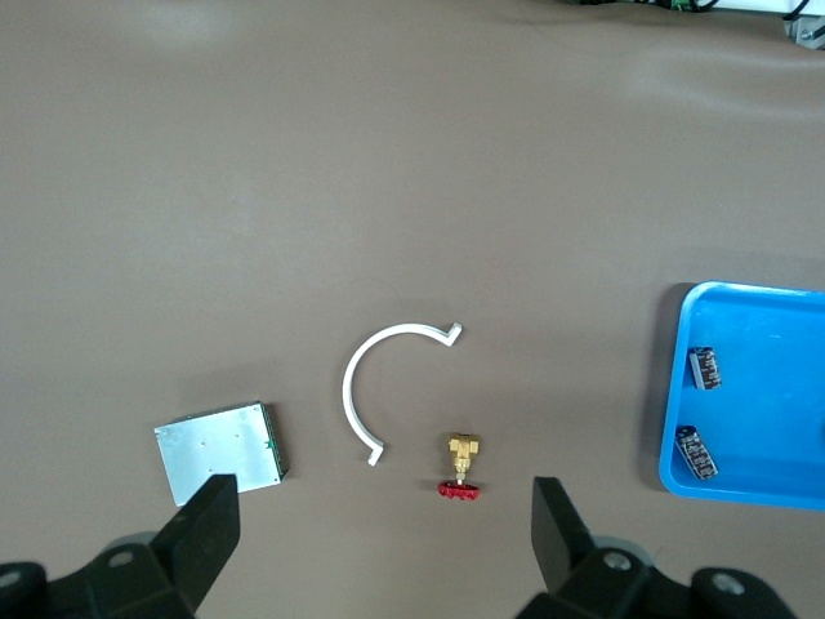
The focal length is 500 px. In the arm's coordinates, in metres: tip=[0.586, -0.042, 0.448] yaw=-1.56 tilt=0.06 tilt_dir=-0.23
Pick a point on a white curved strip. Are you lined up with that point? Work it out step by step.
White curved strip: pixel (419, 329)
Going straight down, the gripper lands at: (403, 355)
Offset right in the image ≈ 0.020 m
Offset up in the image ≈ 0.033 m
Image right, in the arm's axes = (cos(yaw), sin(yaw)) = (cos(-1.56), sin(-1.56)) = (0.011, -1.000)
Image up, in the arm's axes = (-sin(yaw), cos(yaw)) = (1.000, 0.011)
Move = offset right · image right + offset up · image up = 0.020 · (0.011, -1.000) + 0.033 · (1.000, 0.011) = (0.033, -0.020) m
New position = tip + move = (0.586, -0.042) + (0.033, -0.020) = (0.619, -0.062) m
Distance to move = √(0.033² + (-0.020)²) = 0.039 m
Lined up (within 0.02 m)? 0.039 ≥ 0.02, so no
